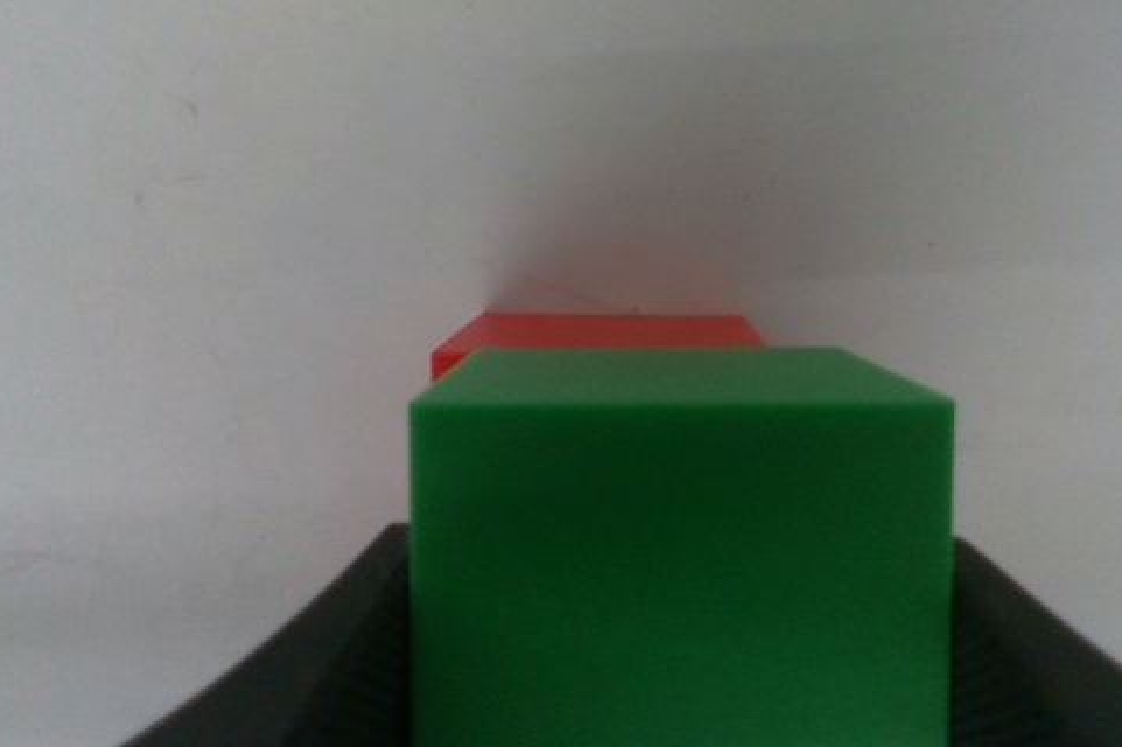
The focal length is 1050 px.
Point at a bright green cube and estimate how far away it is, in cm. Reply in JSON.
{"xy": [682, 533], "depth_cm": 9.7}
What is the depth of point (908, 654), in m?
0.099
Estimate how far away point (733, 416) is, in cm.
9.7
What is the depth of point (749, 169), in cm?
18.9
